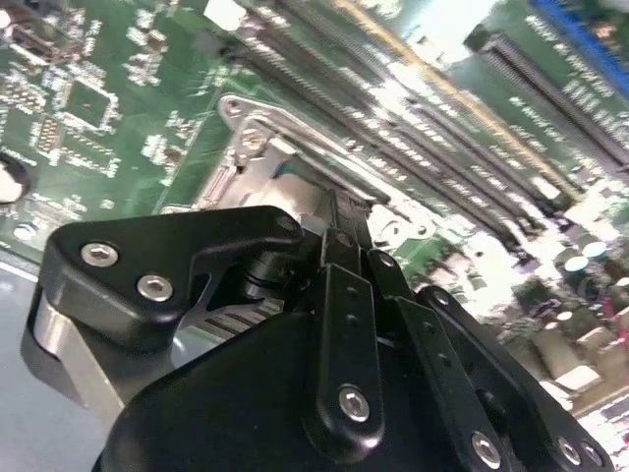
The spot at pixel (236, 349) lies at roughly 7.2 cm from the camera.
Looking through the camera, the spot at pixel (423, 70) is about 13.6 cm away.
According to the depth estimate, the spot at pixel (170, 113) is 14.7 cm from the camera.
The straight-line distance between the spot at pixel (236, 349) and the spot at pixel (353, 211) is 9.1 cm.
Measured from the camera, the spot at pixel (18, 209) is 17.1 cm away.
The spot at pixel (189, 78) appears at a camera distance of 14.0 cm.
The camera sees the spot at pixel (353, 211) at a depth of 15.2 cm.
